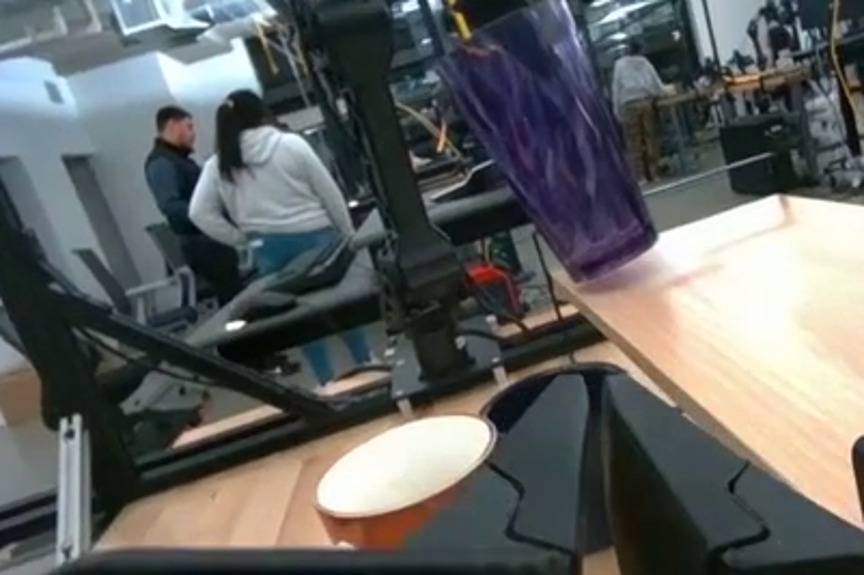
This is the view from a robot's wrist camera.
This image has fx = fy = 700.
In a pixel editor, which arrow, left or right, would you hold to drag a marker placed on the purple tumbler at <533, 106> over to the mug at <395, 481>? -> Left
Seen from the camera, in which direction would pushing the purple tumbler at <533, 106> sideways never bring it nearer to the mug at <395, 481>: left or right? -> Right
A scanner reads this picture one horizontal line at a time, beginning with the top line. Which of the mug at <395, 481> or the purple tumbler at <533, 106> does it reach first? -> The purple tumbler
